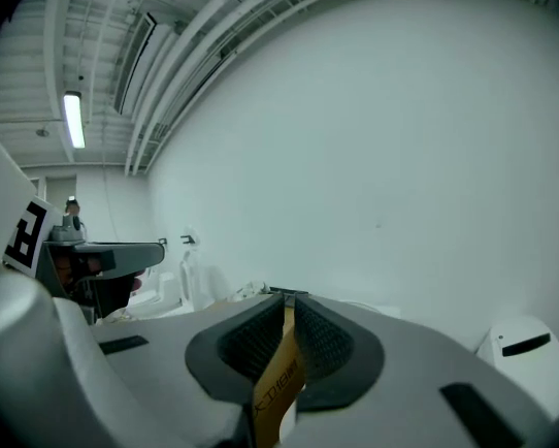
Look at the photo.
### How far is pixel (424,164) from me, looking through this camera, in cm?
47.1

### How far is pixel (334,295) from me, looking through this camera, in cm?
78.6

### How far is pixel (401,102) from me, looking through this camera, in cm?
46.5

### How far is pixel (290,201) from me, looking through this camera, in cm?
88.2

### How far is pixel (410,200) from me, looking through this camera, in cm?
52.9

